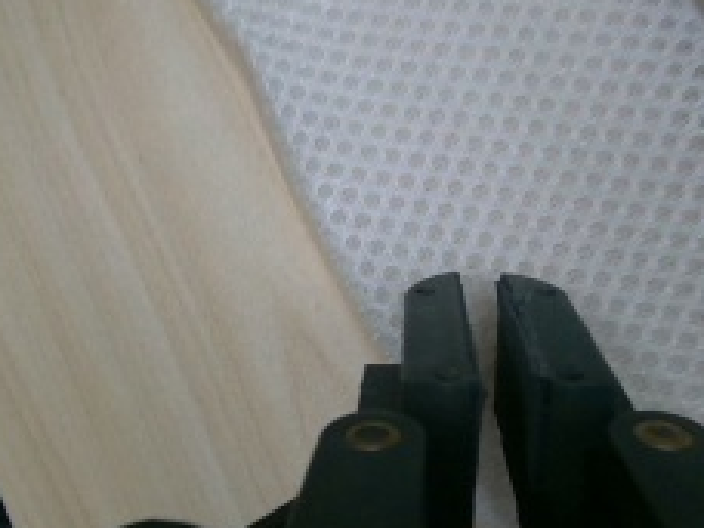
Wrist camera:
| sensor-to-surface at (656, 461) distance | 5.6 cm |
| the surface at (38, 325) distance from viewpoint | 13.6 cm |
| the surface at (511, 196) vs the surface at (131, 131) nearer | The surface at (511, 196) |
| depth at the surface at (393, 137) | 12.1 cm |
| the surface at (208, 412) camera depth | 12.6 cm |
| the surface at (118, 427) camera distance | 13.0 cm |
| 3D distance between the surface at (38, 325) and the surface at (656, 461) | 11.8 cm |
